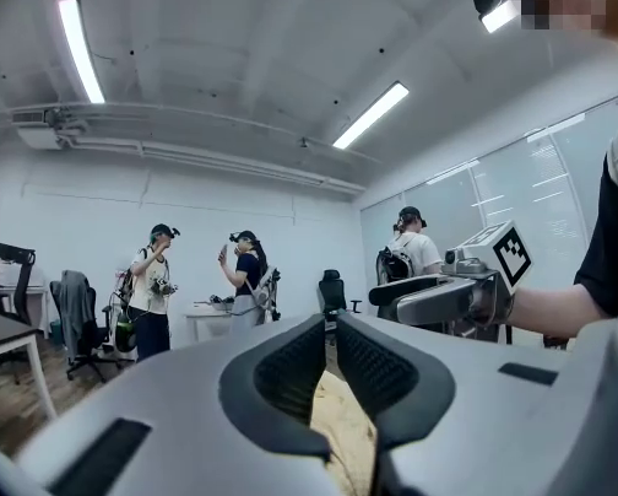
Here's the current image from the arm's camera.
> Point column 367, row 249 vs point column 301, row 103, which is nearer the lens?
point column 301, row 103
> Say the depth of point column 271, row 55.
about 5.3 ft
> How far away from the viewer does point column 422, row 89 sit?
about 6.0 ft
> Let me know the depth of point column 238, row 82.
about 6.5 ft
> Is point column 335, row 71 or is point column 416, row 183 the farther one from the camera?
point column 416, row 183
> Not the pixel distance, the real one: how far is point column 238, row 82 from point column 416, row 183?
about 10.0 ft
